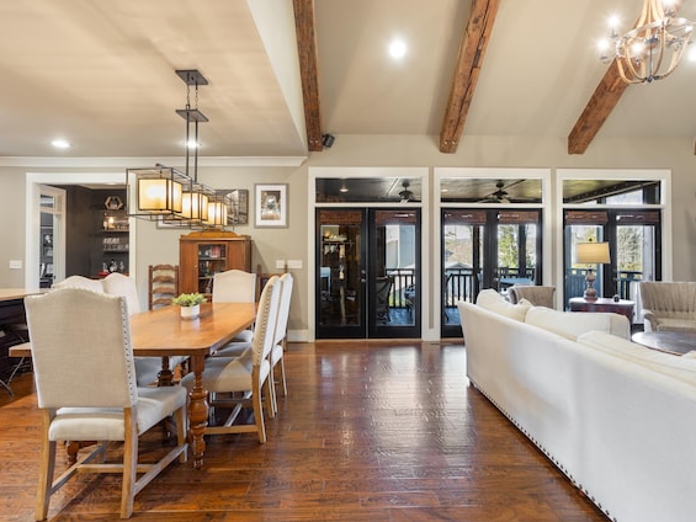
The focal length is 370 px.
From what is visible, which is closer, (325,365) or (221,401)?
(221,401)

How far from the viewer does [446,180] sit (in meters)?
5.46

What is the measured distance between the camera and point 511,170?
533 cm

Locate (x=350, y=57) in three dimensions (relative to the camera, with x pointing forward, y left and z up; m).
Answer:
(4.18, -0.03, 2.33)

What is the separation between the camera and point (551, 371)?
2.02 metres

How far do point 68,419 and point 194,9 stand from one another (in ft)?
7.74

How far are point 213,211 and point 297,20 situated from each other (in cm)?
201

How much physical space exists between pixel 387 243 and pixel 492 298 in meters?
2.43

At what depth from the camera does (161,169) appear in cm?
256

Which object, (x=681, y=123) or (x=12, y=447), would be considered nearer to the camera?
(x=12, y=447)

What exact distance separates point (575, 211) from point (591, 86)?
1703mm

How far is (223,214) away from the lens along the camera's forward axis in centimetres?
355

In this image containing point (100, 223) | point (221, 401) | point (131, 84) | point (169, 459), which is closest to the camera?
point (169, 459)

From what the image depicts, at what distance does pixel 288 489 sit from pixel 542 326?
5.92ft

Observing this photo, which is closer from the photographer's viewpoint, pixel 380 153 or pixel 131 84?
pixel 131 84

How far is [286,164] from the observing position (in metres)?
5.37

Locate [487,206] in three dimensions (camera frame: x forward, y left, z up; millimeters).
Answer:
(5386, -2076, 816)

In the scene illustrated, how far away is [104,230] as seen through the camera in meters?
7.60

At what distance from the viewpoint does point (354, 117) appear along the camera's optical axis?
5.01 m

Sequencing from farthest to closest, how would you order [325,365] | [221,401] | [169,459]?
1. [325,365]
2. [221,401]
3. [169,459]

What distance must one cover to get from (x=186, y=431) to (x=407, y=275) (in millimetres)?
3731

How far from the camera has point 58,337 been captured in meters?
1.76

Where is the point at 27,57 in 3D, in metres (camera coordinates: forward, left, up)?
(2.75, 2.33, 1.49)
